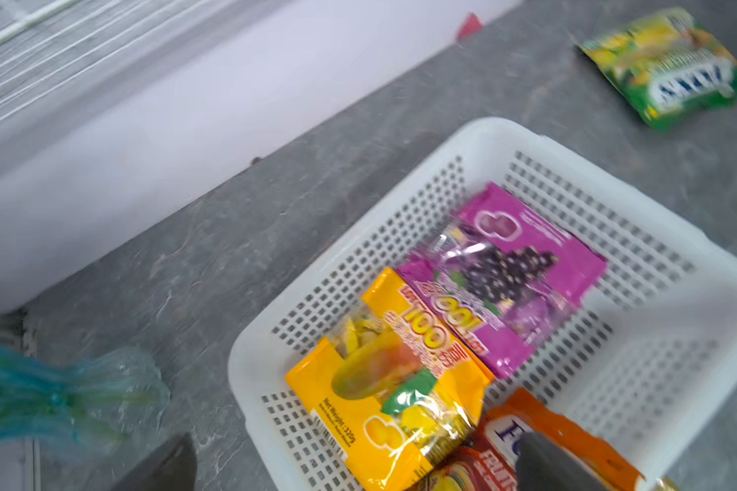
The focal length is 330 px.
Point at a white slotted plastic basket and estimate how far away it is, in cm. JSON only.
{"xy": [644, 363], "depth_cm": 27.4}
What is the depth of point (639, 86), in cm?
40.1
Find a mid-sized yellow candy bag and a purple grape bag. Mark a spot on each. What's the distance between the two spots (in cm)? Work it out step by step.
Mid-sized yellow candy bag: pixel (391, 382), depth ≈ 29.0 cm
Purple grape bag: pixel (503, 275), depth ≈ 30.8 cm
Offset across the image ≈ 13.6 cm
Depth offset = 30.8 - 29.0 = 1.8 cm
Straight-line distance = √(offset across the image² + depth offset²) = √(13.6² + 1.8²) = 13.7 cm
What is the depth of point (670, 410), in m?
0.21
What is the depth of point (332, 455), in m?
0.30
